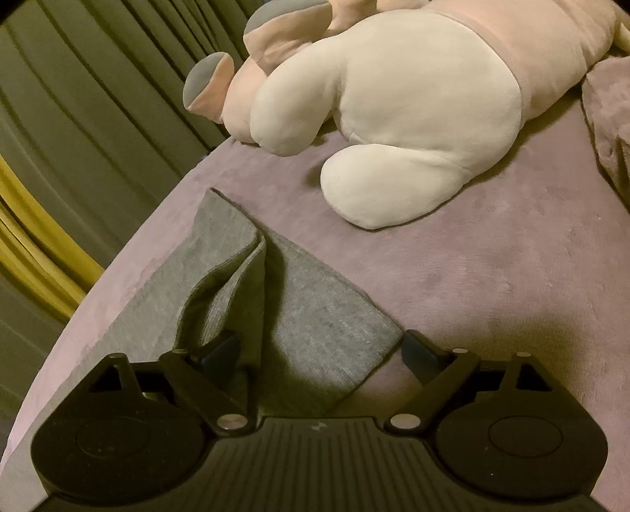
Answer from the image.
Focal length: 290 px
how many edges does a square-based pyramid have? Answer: eight
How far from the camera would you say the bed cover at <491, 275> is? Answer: 0.136 m.
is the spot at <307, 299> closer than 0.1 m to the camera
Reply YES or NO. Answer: NO.
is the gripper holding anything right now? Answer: It doesn't look like it's gripping anything; the jaws are open with a piece of fabric between them.
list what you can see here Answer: A stuffed toy, a rumpled cloth, a soft covered surface like a bed, curtains, a bit of bunched fabric at the right edge and the black gripper.
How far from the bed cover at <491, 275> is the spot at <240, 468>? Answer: 0.147 m.
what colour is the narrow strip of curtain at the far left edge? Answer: mustard yellow
